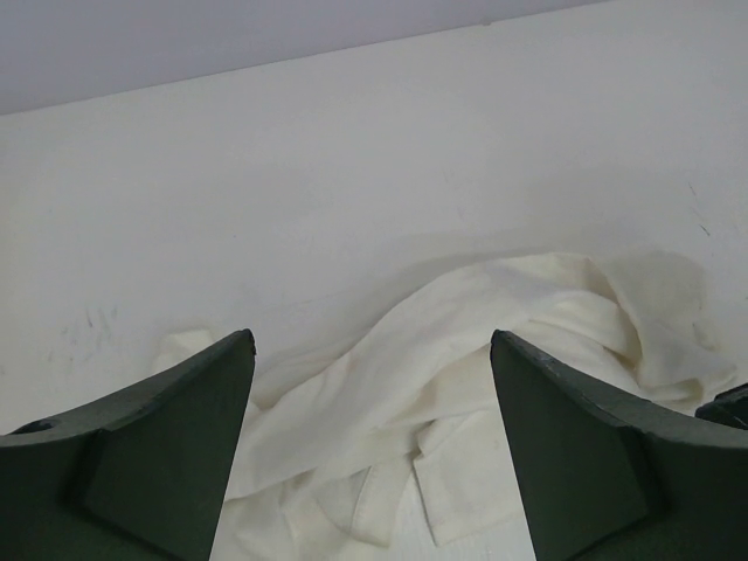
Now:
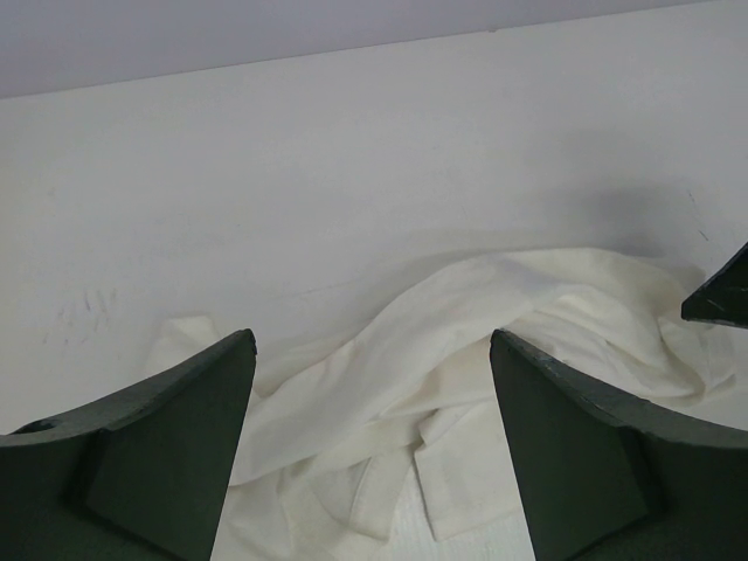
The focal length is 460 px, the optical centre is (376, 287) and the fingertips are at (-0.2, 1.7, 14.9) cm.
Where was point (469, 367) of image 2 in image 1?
[465, 377]
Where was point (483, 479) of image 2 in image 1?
[482, 485]
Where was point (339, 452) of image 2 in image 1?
[340, 463]
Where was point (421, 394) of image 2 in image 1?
[418, 405]
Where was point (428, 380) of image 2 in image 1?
[425, 391]
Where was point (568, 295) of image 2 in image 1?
[565, 301]
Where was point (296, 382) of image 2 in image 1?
[295, 395]
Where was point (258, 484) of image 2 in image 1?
[261, 497]
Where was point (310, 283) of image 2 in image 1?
[307, 292]
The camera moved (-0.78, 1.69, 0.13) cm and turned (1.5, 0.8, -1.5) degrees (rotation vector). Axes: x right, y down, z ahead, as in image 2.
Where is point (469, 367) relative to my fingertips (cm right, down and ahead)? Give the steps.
In image 1: (465, 377)
Lens distortion: small
Corrected for the turn = (465, 377) rotated by (-1.5, -0.8, 1.5) degrees = (456, 392)
Shift in y = 392 - 367 = 25 px
Pixels from centre = 392 - 287 = 105 px
Depth = (focal length * move down - pixels from centre * move ahead) / shift = (460 * 1.69 - 105 * 0.13) / 25 = (777.4 - 13.65) / 25 = 763.75 / 25 = 30.6 cm
Right of the camera = (x - centre x) * depth / focal length = (469 - 376) * 30.6 / 460 = 6.2 cm
Down from the camera = (y - centre y) * depth / focal length = (367 - 287) * 30.6 / 460 = 5.3 cm
From the fingertips = (right, down, depth) - fingertips = (6.2, 5.3, 30.6) - (-0.2, 1.7, 14.9) = (6.4, 3.6, 15.7) cm
Between the fingers? no
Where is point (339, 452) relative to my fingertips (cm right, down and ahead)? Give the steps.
In image 1: (340, 463)
Lens distortion: small
Corrected for the turn = (340, 463) rotated by (-1.5, -0.8, 1.5) degrees = (328, 476)
Shift in y = 476 - 452 = 24 px
Pixels from centre = 476 - 287 = 189 px
Depth = (focal length * move down - pixels from centre * move ahead) / shift = (460 * 1.69 - 189 * 0.13) / 24 = (777.4 - 24.57) / 24 = 752.83 / 24 = 31.4 cm
Right of the camera = (x - centre x) * depth / focal length = (339 - 376) * 31.4 / 460 = -2.5 cm
Down from the camera = (y - centre y) * depth / focal length = (452 - 287) * 31.4 / 460 = 11.3 cm
From the fingertips = (right, down, depth) - fingertips = (-2.5, 11.3, 31.4) - (-0.2, 1.7, 14.9) = (-2.3, 9.6, 16.5) cm
Between the fingers? no
